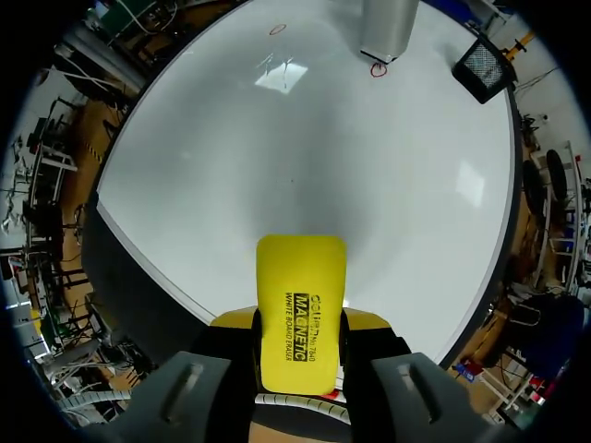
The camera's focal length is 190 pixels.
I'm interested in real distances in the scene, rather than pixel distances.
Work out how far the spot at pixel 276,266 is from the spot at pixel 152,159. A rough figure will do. Straight line: 22 cm.
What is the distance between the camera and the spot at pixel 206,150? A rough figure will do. Close to 18 cm.
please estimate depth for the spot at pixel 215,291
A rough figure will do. Somewhere near 18 cm.
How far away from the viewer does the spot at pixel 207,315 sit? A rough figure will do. 18 cm from the camera.
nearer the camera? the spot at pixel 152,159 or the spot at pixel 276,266 I'd say the spot at pixel 276,266.
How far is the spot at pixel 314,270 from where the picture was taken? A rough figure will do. It's roughly 9 cm from the lens.
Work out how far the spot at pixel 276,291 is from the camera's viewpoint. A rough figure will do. Depth: 9 cm.
